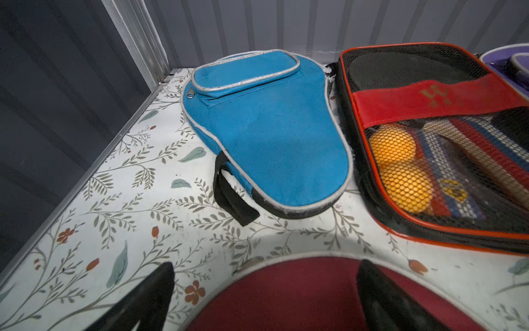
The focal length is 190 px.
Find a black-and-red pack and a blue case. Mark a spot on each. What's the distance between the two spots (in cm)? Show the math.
Black-and-red pack: pixel (436, 120), depth ≈ 17.7 cm
Blue case: pixel (256, 107), depth ≈ 21.4 cm
Gap across the image ≈ 17.5 cm
Depth gap = 21.4 - 17.7 = 3.7 cm
Distance = sqrt(gap across the image^2 + depth gap^2) = sqrt(17.5^2 + 3.7^2) = 17.9 cm
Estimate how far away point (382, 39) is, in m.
0.331
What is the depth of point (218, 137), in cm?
20.4
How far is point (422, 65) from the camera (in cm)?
25.0
